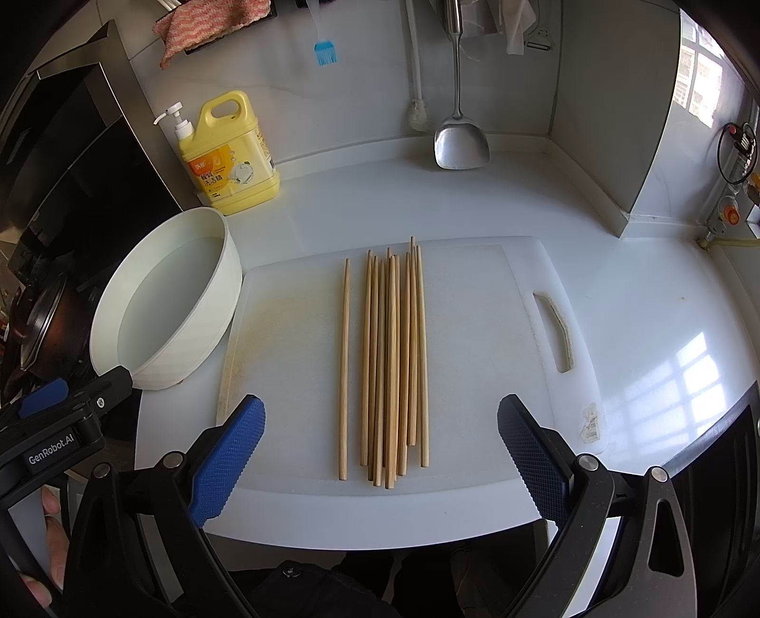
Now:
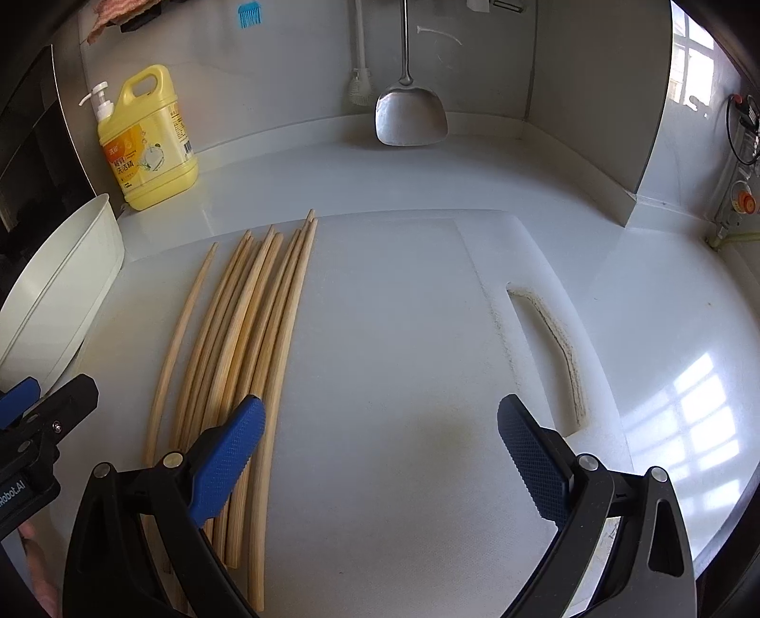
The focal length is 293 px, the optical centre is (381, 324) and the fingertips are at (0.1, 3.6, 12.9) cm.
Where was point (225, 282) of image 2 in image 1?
[370, 291]
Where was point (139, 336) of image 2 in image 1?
[302, 329]
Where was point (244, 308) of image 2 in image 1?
[395, 310]
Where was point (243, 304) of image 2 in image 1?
[394, 308]
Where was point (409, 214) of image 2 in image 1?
[474, 240]
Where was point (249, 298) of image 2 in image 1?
[395, 303]
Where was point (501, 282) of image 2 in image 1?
[530, 289]
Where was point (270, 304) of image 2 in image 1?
[408, 312]
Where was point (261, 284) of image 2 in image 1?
[399, 294]
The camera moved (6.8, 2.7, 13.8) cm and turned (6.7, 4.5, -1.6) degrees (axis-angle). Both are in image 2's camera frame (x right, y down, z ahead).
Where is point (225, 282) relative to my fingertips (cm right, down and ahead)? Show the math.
In image 1: (370, 291)
Lens distortion: too large to triangulate
Depth by eye ~ 17.4 cm
Right of the camera ~ -10.4 cm
Down from the camera ~ -2.9 cm
Offset = (right, down, depth) - fingertips = (-10.4, -2.9, 17.4) - (0.1, 3.6, 12.9) = (-10.5, -6.5, 4.5) cm
Between the fingers? no
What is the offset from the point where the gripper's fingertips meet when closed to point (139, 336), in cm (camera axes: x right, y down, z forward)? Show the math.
In image 1: (302, 329)
Lens distortion: too large to triangulate
Depth by eye ~ 15.7 cm
Right of the camera ~ -17.5 cm
Down from the camera ~ 0.8 cm
Offset = (right, down, depth) - fingertips = (-17.5, 0.8, 15.7) - (0.1, 3.6, 12.9) = (-17.6, -2.8, 2.8) cm
Between the fingers? no
